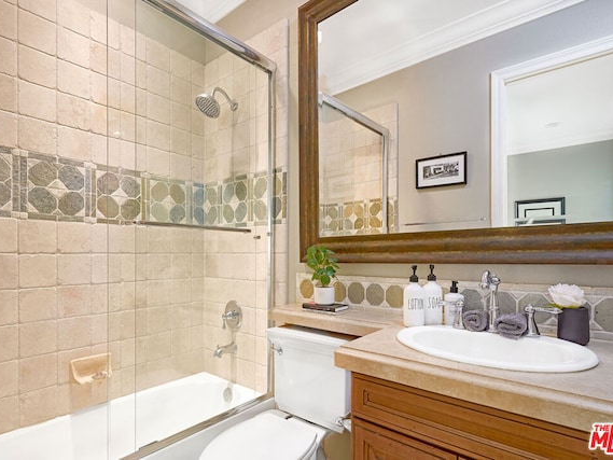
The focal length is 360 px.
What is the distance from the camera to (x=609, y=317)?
42.8 inches

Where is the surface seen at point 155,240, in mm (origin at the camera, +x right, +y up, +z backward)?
(-656, -47, -1532)

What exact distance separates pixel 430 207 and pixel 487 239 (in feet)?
0.81

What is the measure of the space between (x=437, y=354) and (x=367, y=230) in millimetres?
735

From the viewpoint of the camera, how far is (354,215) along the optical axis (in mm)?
1645

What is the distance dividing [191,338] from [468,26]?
1.73 m

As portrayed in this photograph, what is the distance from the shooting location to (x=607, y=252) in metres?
1.07

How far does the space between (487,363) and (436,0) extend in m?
1.35

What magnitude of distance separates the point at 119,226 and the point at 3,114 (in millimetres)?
645

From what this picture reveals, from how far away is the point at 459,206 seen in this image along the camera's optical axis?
1.35 metres

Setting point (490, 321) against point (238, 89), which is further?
point (238, 89)

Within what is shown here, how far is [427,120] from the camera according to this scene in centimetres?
144

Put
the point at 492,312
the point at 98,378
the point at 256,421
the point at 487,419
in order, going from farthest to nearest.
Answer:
the point at 98,378 > the point at 256,421 > the point at 492,312 > the point at 487,419

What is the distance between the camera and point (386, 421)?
954mm

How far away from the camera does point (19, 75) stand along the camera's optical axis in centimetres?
152

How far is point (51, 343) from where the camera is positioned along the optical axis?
1.61 metres

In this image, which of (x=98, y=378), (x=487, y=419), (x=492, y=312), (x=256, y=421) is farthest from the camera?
(x=98, y=378)

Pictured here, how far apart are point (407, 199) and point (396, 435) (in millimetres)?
875

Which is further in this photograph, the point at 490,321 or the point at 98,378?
the point at 98,378

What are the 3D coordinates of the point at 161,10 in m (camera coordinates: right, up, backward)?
(-0.63, 0.95, -1.52)

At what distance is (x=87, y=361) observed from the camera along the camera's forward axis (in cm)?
170

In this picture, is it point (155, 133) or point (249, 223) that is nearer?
point (155, 133)

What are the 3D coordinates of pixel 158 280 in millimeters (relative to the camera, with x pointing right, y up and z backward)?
(-656, -224, -1565)
